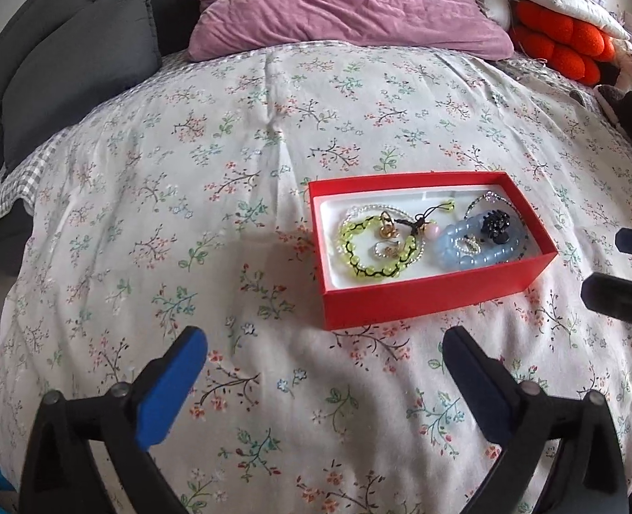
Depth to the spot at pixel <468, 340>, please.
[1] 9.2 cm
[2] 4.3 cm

[1]

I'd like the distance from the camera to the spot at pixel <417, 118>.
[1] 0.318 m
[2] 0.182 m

[1]

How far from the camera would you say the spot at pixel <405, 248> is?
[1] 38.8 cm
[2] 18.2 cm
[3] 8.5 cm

[2]

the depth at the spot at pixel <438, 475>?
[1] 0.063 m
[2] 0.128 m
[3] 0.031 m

[2]

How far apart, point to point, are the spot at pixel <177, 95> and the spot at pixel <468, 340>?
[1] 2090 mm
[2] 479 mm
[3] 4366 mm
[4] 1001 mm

[2]

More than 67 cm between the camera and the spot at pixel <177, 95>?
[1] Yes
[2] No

[2]

